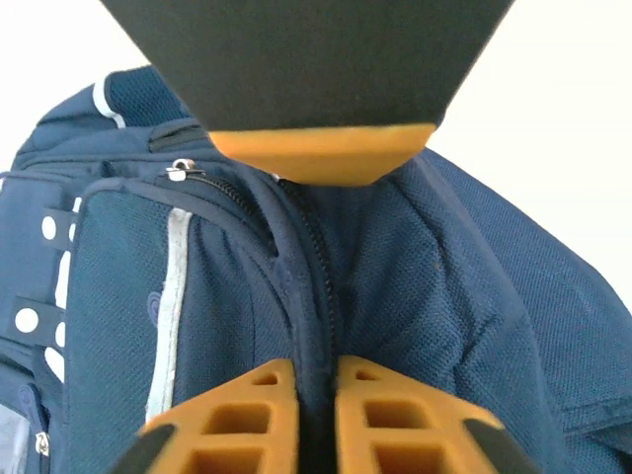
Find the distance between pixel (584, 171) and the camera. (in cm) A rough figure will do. 18 centimetres
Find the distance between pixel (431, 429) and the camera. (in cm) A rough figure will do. 6 centimetres
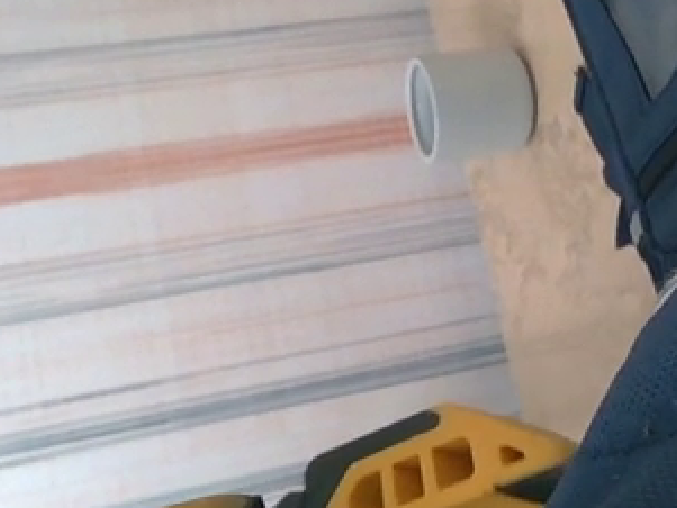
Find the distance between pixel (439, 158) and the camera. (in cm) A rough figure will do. 60 centimetres
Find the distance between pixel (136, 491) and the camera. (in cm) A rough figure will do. 78 centimetres
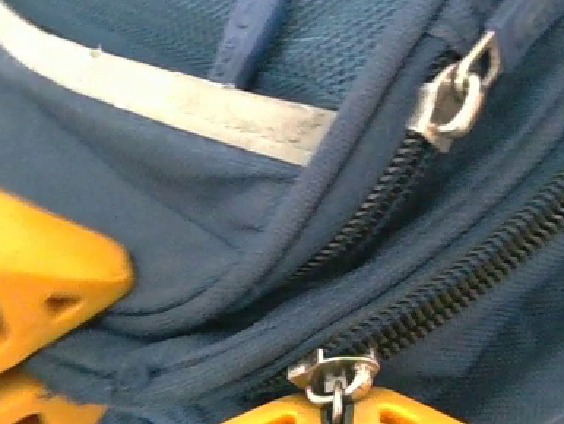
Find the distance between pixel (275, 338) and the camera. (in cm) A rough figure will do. 9 centimetres
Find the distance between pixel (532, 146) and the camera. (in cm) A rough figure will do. 8 centimetres
